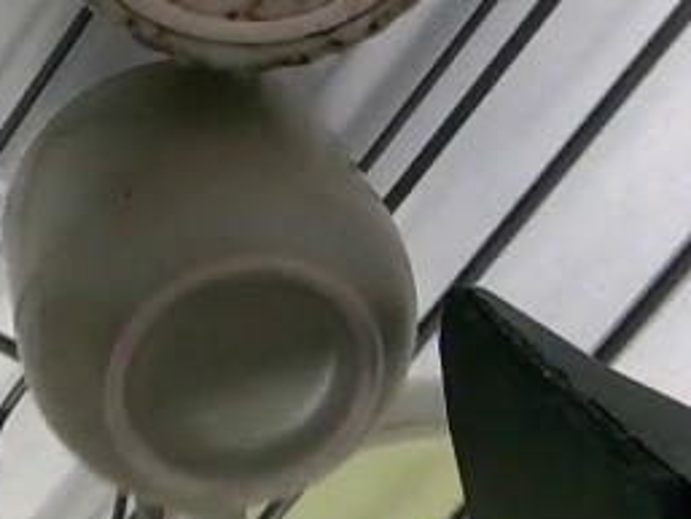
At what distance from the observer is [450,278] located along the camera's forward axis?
25.2cm

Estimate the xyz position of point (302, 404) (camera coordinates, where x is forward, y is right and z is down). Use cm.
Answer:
(15.6, -0.7, 2.1)

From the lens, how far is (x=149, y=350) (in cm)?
14.4

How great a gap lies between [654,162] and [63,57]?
0.460ft

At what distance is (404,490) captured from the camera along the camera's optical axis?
27.3cm

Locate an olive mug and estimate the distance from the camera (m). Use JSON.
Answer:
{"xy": [205, 364], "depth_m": 0.148}

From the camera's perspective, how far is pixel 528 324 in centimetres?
13.0

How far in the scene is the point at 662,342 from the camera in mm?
283

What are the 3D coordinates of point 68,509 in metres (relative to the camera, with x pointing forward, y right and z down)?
(0.246, -0.065, 0.059)

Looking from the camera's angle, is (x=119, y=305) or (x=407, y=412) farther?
(x=407, y=412)

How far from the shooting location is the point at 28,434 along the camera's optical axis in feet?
0.76

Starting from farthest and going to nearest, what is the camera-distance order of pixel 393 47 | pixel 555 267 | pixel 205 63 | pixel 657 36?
pixel 555 267
pixel 657 36
pixel 393 47
pixel 205 63

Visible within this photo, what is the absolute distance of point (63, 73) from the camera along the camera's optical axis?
0.20m

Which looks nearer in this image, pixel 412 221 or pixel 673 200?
pixel 412 221

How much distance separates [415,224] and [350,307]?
0.09 meters

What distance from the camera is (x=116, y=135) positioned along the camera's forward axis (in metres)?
0.15

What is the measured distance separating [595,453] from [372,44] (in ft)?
0.45

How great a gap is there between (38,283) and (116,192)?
0.057 ft
